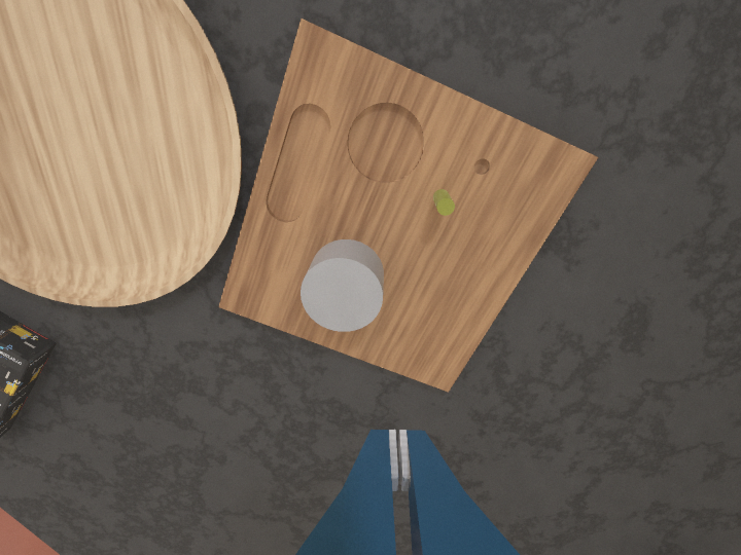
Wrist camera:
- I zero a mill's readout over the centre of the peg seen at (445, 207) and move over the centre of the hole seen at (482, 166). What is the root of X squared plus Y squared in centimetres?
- Approx. 3 cm.
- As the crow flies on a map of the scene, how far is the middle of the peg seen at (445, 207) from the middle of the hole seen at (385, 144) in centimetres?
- Approx. 5 cm.
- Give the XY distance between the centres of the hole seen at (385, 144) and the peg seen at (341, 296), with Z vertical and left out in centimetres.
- Approx. 9 cm.
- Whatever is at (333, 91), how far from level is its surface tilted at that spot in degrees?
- Approx. 0°.
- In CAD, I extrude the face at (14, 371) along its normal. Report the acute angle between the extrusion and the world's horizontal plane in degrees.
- Approx. 90°.
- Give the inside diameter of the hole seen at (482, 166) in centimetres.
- Approx. 1 cm.
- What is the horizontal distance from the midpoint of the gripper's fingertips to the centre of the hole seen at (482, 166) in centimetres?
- Approx. 8 cm.
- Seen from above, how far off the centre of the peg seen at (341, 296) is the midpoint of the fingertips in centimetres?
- Approx. 3 cm.
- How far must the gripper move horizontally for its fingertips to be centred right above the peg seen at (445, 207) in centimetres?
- Approx. 5 cm.
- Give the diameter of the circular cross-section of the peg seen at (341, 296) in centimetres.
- Approx. 5 cm.
